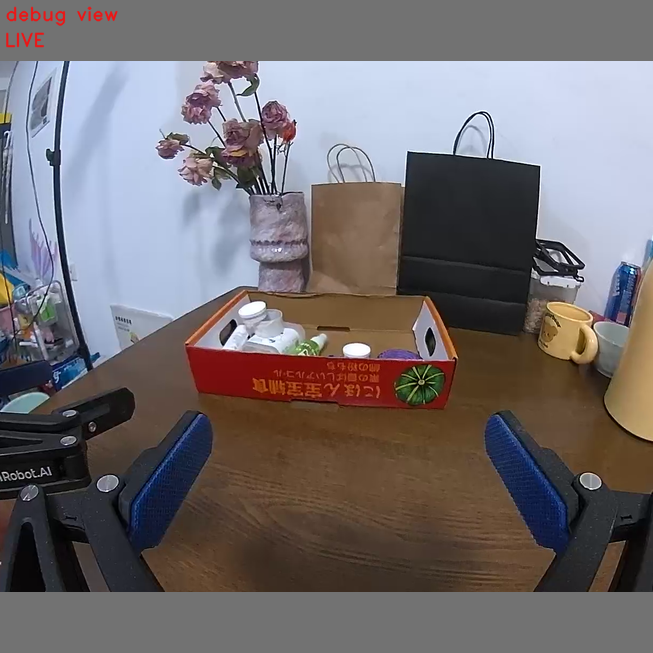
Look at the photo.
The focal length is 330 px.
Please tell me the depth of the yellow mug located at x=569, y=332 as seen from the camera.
44.0 cm.

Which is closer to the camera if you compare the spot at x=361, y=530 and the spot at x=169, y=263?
The spot at x=361, y=530.

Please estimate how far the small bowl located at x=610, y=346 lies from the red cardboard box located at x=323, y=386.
44.6 cm.

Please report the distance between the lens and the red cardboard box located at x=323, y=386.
37.7 cm.

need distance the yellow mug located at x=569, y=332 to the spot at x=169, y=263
107.1 cm.

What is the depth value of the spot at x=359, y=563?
20.2 cm.

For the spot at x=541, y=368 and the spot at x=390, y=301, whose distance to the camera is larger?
The spot at x=390, y=301.

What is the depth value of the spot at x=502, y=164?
46.2 cm.

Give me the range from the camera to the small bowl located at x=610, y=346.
37.1 cm.

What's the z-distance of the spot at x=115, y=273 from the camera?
109.9 cm.

